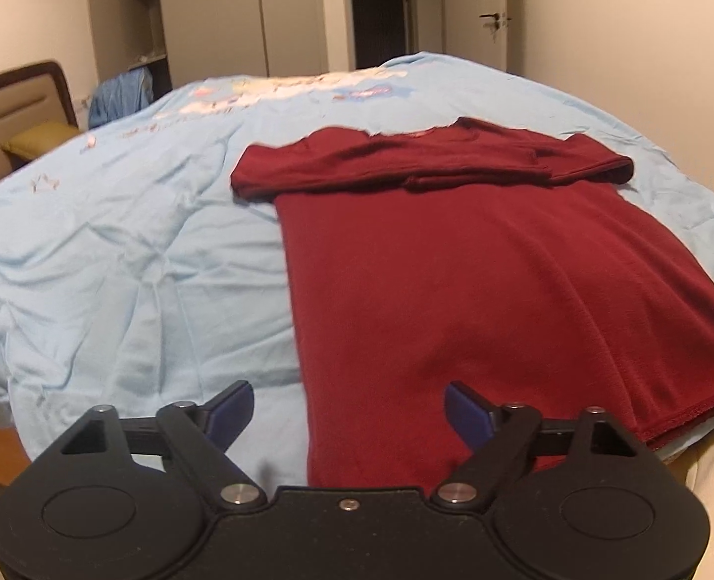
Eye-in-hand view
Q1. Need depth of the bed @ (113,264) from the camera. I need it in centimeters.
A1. The bed @ (113,264) lies at roughly 26.5 cm from the camera.

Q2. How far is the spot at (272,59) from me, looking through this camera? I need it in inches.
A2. The spot at (272,59) has a depth from the camera of 95.9 in.

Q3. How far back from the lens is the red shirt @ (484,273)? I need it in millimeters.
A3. The depth of the red shirt @ (484,273) is 246 mm.

